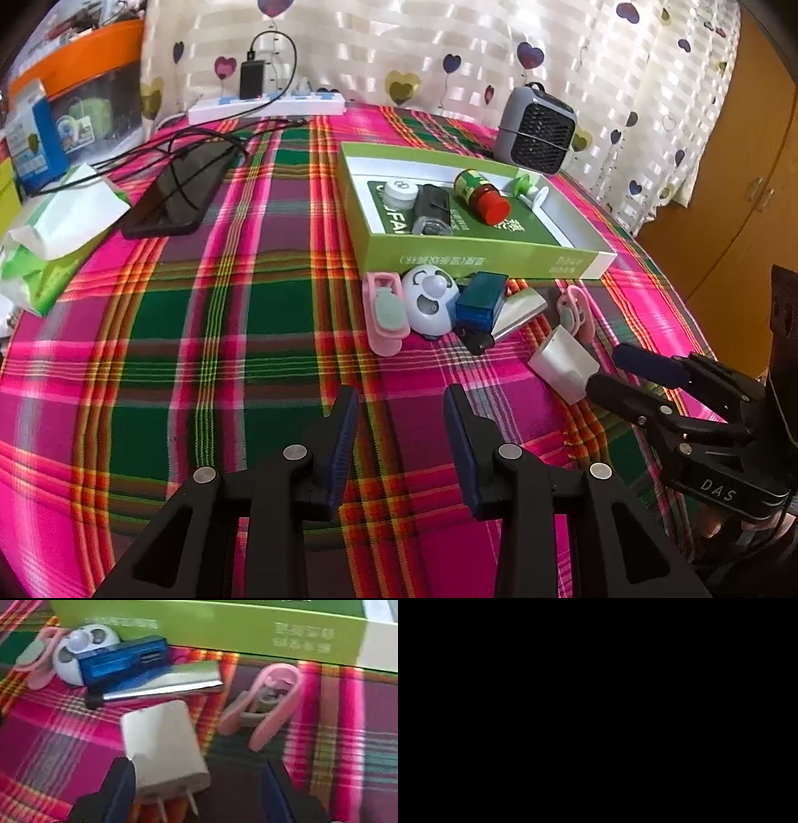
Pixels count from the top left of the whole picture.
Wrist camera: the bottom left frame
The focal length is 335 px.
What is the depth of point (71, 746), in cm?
16.8
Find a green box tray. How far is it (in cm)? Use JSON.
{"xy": [213, 628], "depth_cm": 19.2}
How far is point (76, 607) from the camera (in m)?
0.210
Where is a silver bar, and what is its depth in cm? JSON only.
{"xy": [175, 685], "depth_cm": 17.8}
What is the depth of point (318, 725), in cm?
15.9
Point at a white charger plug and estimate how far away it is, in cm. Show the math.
Position in the image: (165, 750)
Edges: (149, 707), (175, 799)
Size in pixels = √((175 - 149)² + (799 - 707)²) = 96 px
Real size ≈ 4.3 cm
Depth = focal length · real size / size in pixels = 335 · 4.3 / 96 = 15.0 cm
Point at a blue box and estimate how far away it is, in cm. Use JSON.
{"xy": [124, 663], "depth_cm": 18.0}
